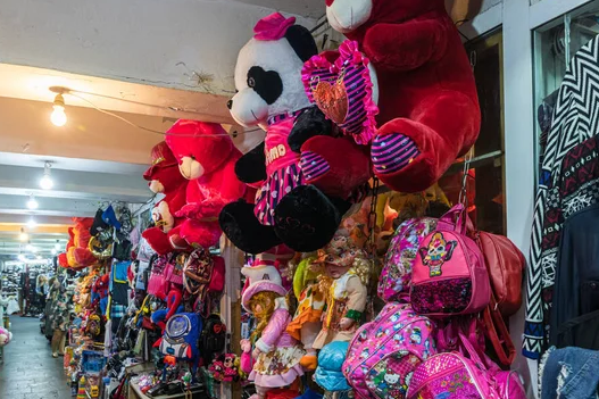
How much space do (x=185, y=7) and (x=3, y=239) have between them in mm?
13262

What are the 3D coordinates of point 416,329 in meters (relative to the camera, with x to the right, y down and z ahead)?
(0.29, 0.32, 1.37)

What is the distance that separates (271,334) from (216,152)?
3.66 ft

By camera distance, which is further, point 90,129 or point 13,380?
point 13,380

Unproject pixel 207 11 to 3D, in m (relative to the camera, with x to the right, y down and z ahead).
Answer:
(-0.40, -0.81, 2.36)

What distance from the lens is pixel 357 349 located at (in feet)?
4.69

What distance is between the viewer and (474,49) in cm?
171

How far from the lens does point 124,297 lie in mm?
5974

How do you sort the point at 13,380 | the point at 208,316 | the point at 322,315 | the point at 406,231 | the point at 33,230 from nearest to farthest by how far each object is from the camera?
1. the point at 406,231
2. the point at 322,315
3. the point at 208,316
4. the point at 13,380
5. the point at 33,230

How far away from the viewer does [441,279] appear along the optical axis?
1290mm

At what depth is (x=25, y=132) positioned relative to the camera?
356cm

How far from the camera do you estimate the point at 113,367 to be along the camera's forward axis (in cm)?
543

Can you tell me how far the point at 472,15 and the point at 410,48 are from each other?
1.36 ft

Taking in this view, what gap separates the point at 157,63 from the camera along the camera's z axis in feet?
7.44

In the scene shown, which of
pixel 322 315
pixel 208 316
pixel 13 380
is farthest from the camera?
pixel 13 380

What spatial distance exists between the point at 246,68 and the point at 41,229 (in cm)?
990

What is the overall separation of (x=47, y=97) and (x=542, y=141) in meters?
2.04

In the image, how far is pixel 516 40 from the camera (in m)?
1.52

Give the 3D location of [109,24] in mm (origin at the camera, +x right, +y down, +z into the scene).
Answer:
(-755, -696, 2178)

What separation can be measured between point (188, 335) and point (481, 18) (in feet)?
8.24

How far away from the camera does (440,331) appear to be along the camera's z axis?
139cm

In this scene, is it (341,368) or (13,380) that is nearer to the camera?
(341,368)

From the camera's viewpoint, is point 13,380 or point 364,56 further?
point 13,380
